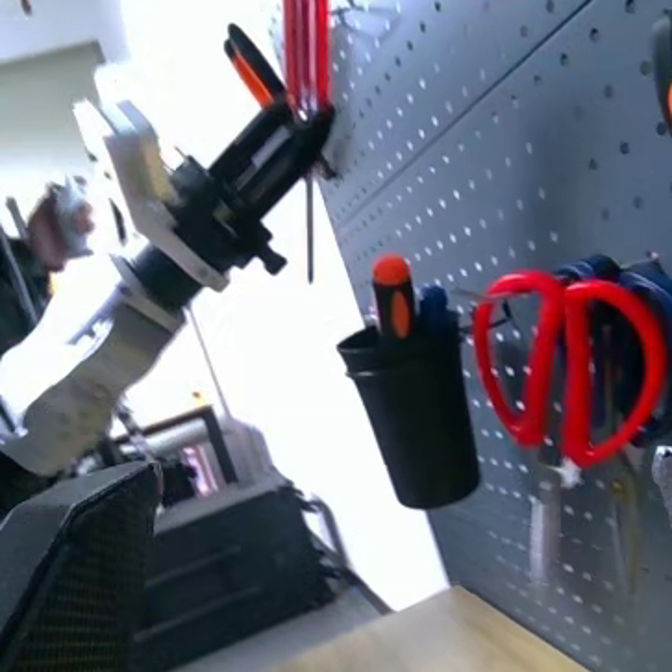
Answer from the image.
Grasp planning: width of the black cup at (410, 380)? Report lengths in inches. About 2.4 inches.
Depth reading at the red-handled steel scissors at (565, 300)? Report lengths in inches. About 11.9 inches.
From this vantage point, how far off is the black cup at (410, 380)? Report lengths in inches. About 17.2 inches.
